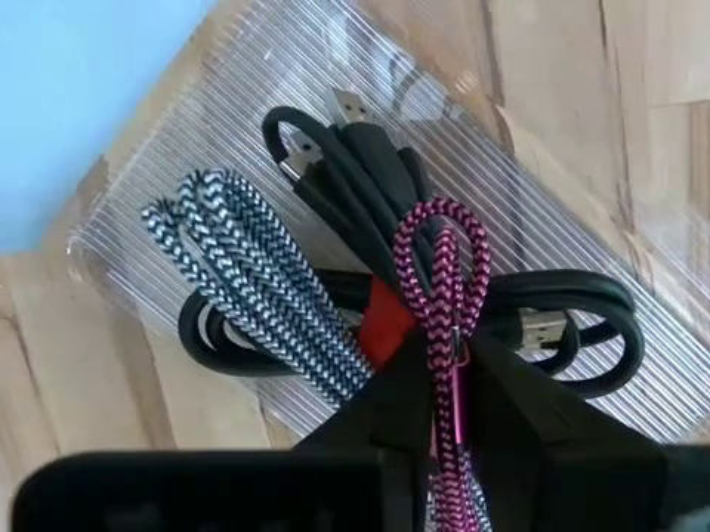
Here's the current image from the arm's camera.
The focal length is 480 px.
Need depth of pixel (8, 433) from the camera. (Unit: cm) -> Somewhere near 19.8 centimetres.
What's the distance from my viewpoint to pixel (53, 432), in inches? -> Approximately 7.7 inches.
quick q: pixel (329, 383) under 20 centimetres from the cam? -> yes
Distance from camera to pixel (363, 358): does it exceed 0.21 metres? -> no
